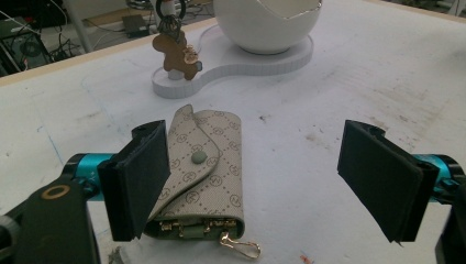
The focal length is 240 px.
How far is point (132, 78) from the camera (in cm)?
29.9
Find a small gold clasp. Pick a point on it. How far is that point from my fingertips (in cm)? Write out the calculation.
Where the fingertips would meet: at (254, 145), depth ≈ 11.2 cm
Small gold clasp: at (232, 244), depth ≈ 14.9 cm
Ahead = object depth - fingertip depth = 14.9 - 11.2 = 3.7 cm
Right of the fingertips ≈ -1.0 cm
Down from the fingertips ≈ 6.5 cm
Total distance = √(ahead² + right² + down²) = √(3.7² + (-1.0)² + 6.5²) = 7.5 cm
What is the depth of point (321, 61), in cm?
34.4
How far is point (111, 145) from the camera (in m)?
0.212
